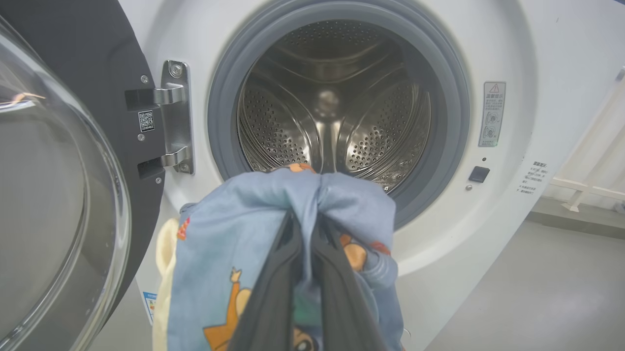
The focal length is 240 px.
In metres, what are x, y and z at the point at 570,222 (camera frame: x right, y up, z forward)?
(1.311, -0.239, 1.180)

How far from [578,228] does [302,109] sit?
156.1cm

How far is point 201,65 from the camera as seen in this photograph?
252 millimetres

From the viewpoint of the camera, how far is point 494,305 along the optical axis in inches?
27.82

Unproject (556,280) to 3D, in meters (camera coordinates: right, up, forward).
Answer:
(0.886, -0.382, 0.845)

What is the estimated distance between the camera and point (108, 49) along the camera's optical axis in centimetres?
18.3

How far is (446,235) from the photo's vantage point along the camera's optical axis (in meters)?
0.361

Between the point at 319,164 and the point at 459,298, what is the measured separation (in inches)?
15.67

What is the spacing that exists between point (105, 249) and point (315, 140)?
1.512ft

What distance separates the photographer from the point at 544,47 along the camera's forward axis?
0.774 feet

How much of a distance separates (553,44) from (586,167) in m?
1.447

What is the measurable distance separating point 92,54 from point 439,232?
1.444 ft

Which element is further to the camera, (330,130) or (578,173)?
(578,173)

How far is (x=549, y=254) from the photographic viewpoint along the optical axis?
98.0cm

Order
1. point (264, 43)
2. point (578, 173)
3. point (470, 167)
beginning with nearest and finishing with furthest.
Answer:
point (264, 43), point (470, 167), point (578, 173)

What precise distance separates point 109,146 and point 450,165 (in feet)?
1.215

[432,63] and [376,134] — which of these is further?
[376,134]

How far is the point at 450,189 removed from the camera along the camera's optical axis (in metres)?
0.332

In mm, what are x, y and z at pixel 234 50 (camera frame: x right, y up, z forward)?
(-79, 127, 244)

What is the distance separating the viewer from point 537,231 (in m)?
1.131

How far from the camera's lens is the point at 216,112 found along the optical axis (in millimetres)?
279

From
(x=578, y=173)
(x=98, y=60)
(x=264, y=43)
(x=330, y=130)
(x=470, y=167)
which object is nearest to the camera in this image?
(x=98, y=60)

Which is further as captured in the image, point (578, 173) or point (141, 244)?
point (578, 173)
